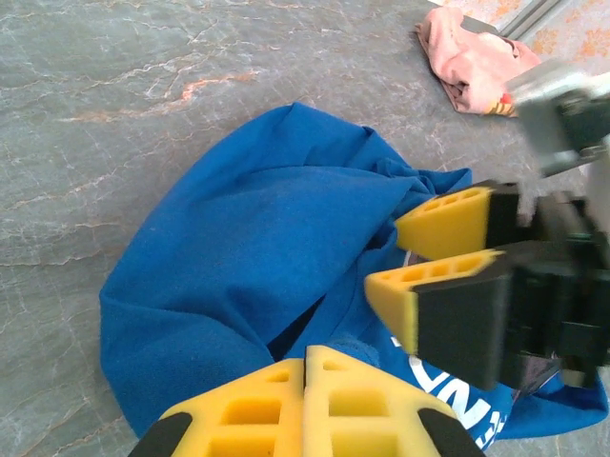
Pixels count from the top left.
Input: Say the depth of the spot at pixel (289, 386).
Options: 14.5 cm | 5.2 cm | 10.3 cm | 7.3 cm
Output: 7.3 cm
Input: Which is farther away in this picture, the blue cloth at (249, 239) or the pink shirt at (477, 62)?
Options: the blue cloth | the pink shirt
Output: the pink shirt
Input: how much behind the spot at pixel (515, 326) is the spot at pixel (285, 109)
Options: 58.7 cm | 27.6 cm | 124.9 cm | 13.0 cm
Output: 13.0 cm
